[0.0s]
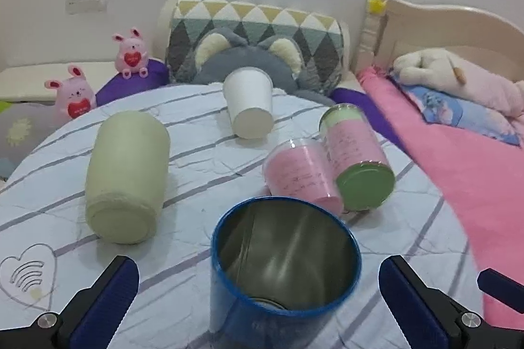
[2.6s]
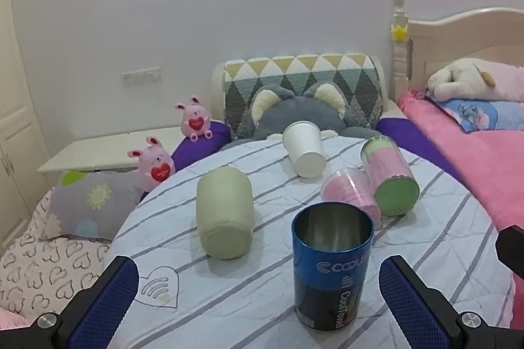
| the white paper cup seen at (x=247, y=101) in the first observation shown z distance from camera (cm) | 35.1 |
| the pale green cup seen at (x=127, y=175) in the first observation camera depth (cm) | 20.6 |
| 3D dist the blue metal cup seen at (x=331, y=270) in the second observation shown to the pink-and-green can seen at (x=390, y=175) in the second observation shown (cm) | 20.0 |
